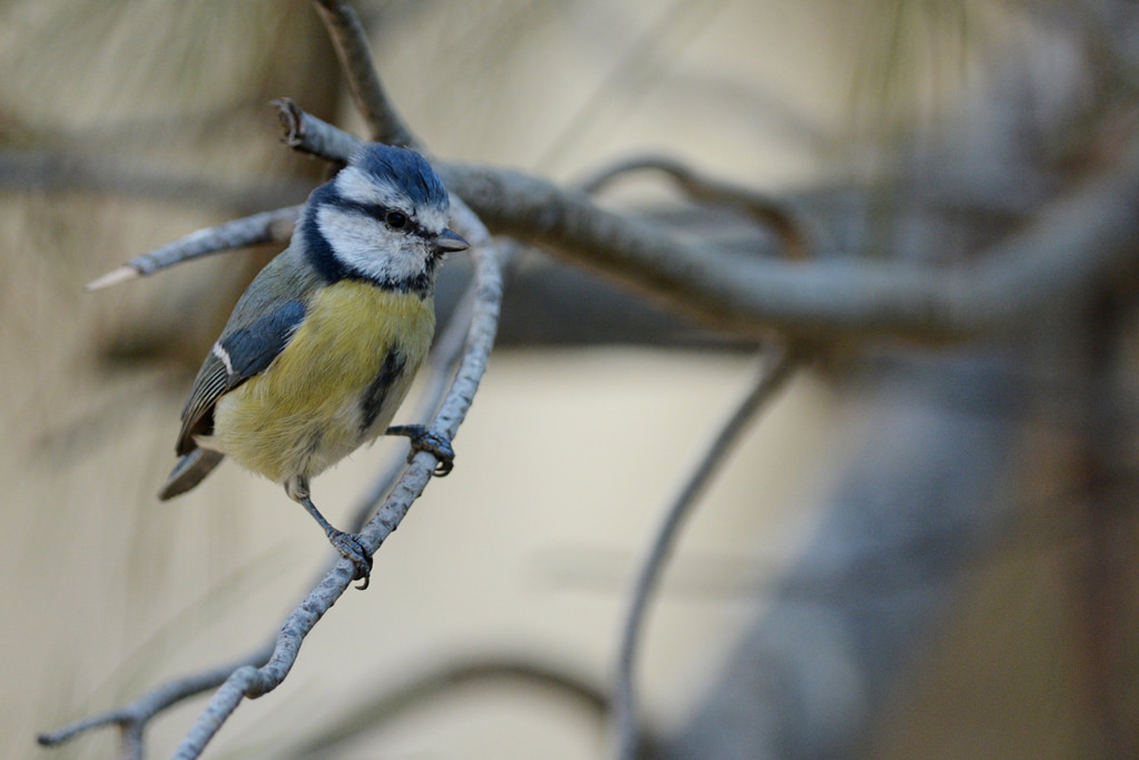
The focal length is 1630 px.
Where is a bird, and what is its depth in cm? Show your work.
Location: (326, 337)
Edge pixels: (261, 474), (422, 156)
Size in pixels = sqrt((422 - 261)^2 + (474 - 156)^2) = 356 px
Physical size ≈ 7.4 cm
Distance = focal length * physical size / size in pixels = 1630 * 7.4 / 356 = 33.9 cm
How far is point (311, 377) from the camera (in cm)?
33.7
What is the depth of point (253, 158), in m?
0.465
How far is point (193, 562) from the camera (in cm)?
46.2
